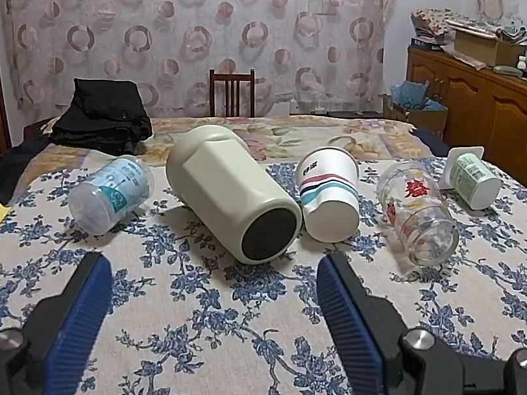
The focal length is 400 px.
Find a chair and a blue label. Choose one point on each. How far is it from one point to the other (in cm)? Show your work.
Chair: pixel (232, 93), depth ≈ 218.8 cm
Blue label: pixel (111, 194), depth ≈ 36.5 cm
Difference in the image plane ≈ 43.2 cm
Depth difference = 218.8 - 36.5 = 182.3 cm
Distance = √(difference in the image plane² + depth difference²) = √(43.2² + 182.3²) = 187.3 cm
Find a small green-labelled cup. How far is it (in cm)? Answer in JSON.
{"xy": [471, 177], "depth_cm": 39.4}
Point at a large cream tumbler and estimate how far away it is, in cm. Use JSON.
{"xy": [231, 201], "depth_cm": 32.0}
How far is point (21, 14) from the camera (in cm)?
193.4
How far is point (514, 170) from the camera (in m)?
1.30
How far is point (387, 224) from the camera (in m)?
0.39
